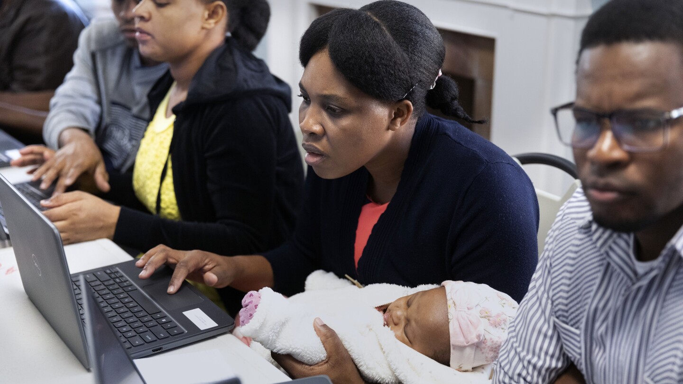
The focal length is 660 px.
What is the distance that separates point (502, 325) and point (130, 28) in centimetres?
171

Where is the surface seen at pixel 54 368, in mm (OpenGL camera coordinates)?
(-473, -292, -1096)

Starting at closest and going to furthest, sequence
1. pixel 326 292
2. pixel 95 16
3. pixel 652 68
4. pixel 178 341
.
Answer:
pixel 652 68, pixel 178 341, pixel 326 292, pixel 95 16

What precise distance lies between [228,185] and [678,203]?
127 cm

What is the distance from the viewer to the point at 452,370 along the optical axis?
117cm

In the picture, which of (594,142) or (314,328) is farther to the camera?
(314,328)

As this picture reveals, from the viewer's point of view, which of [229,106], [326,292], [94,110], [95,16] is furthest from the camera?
[95,16]

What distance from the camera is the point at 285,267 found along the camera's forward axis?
165cm

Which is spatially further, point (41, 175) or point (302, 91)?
point (41, 175)

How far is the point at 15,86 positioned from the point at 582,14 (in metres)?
2.43

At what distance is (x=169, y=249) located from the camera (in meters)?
1.43

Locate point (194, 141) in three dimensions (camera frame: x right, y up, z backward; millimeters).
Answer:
(-412, 143, -1860)

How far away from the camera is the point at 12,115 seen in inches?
107

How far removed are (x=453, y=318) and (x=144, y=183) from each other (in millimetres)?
1191

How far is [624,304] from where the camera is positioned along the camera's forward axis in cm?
82

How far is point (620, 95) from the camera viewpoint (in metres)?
0.69

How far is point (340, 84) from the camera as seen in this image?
4.16ft

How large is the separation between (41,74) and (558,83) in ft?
7.21

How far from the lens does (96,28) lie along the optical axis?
2357 mm

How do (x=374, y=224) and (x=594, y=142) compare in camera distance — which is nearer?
(x=594, y=142)

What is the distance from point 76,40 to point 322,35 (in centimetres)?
209

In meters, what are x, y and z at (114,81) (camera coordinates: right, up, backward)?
(-0.80, 0.39, -2.34)

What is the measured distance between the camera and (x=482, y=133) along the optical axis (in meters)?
2.58
